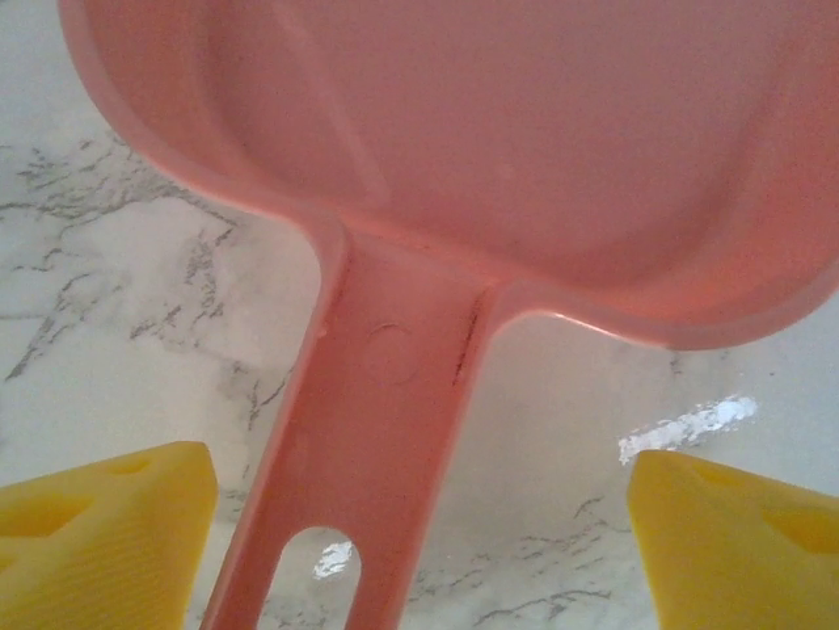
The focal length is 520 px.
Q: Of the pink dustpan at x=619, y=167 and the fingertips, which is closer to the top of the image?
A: the pink dustpan at x=619, y=167
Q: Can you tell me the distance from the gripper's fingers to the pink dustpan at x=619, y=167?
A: 3.0 inches
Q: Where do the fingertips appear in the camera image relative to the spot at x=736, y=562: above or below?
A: above
